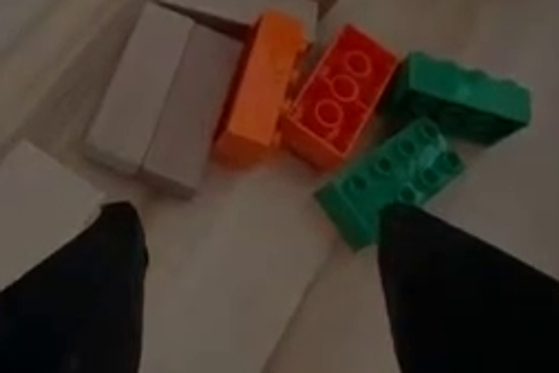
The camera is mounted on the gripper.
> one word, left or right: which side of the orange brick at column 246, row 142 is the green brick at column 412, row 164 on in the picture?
right
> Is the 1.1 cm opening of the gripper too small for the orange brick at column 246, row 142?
yes
